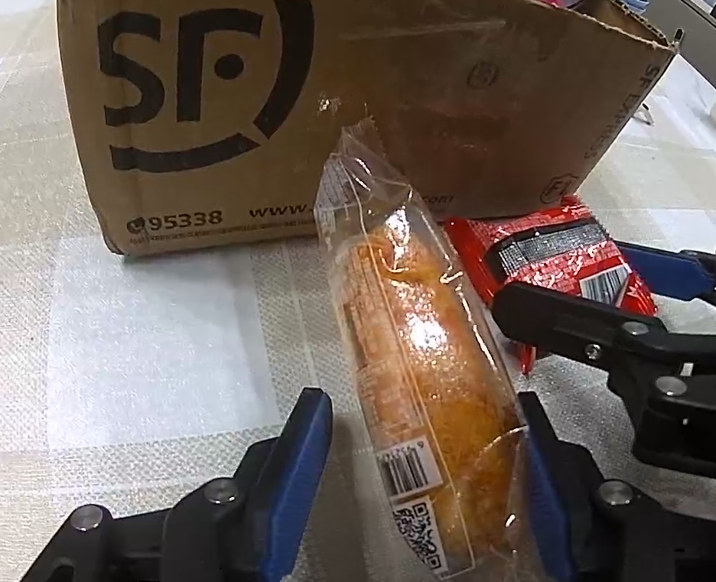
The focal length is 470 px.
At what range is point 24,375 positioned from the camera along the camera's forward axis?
0.130 metres

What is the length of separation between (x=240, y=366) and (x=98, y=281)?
65 millimetres

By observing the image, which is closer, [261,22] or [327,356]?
[261,22]

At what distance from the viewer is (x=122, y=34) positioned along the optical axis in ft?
0.326

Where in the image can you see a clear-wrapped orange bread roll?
[424,382]

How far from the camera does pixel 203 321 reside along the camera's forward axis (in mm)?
162

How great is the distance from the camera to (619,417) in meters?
0.177

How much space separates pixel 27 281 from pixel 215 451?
99mm

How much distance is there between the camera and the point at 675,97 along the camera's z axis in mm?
812

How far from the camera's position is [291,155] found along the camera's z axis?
154 millimetres

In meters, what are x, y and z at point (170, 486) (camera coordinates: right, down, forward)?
(-0.059, 0.059, 0.127)

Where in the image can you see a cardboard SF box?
(356,107)

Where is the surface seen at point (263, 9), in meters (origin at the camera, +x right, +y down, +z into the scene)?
(-0.027, -0.074, 0.108)

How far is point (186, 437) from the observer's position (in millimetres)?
137

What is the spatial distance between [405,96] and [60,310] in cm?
14.3

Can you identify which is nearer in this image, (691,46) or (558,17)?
(558,17)

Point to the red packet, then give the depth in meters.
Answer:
(555,260), 0.173 meters

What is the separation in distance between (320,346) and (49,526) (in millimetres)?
114

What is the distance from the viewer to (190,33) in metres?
0.107

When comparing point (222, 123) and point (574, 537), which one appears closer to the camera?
point (574, 537)
